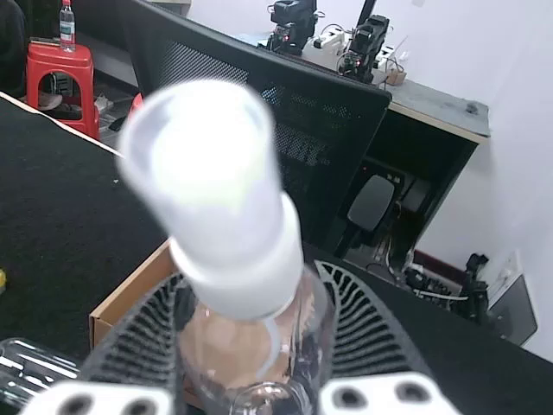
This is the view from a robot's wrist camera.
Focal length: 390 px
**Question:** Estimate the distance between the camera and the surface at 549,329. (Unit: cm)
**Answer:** 106

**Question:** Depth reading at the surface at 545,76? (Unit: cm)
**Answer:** 138

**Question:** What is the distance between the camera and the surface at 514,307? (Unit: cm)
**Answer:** 131

